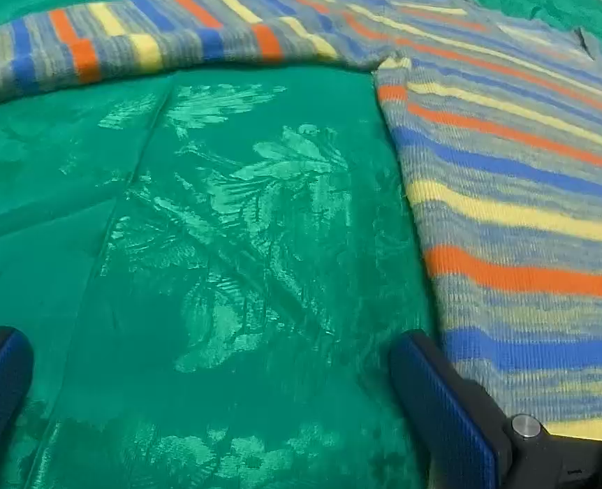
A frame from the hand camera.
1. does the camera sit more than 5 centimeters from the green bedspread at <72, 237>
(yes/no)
yes
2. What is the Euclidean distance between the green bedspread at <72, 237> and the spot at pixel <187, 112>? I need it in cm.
7.3
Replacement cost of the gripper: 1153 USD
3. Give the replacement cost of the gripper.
1153 USD
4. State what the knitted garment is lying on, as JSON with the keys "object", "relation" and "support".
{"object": "striped knit sweater", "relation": "on", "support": "green patterned fabric"}
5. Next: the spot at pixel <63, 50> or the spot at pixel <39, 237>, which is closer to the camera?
spot at pixel <39, 237>
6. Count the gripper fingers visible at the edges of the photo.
two
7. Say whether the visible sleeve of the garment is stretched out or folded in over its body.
stretched out
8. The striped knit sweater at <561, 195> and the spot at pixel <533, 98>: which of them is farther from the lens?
spot at pixel <533, 98>
